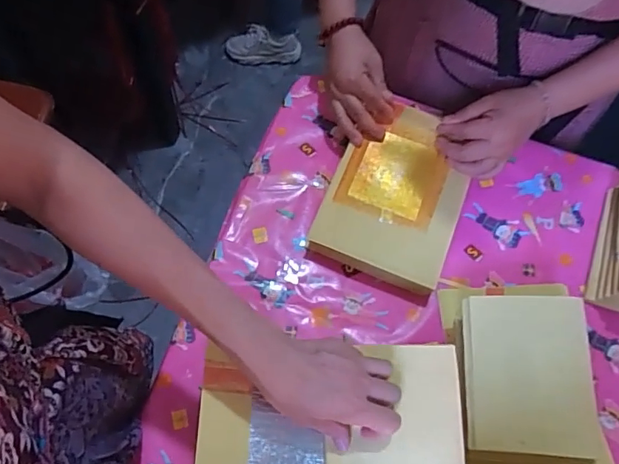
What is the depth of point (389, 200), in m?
0.624
